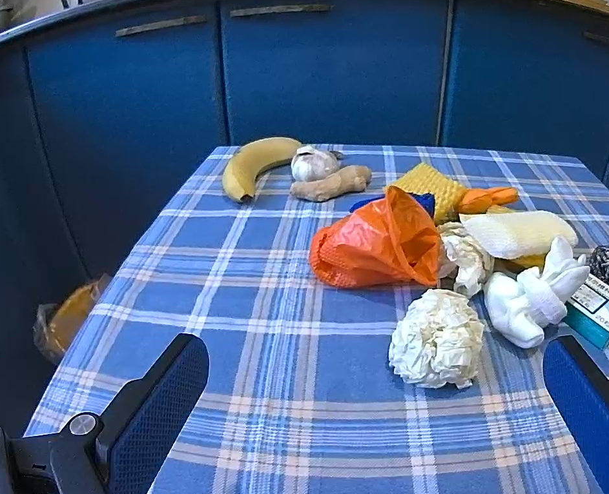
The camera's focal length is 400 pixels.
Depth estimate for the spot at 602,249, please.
26.4 centimetres
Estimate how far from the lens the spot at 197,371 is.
10.8 centimetres
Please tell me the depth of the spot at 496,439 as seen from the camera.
19.1 centimetres
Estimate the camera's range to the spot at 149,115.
62.4 centimetres
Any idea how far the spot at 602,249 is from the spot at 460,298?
15.0 centimetres
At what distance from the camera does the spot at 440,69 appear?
60.7 centimetres
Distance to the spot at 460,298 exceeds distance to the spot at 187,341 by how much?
13.3 centimetres
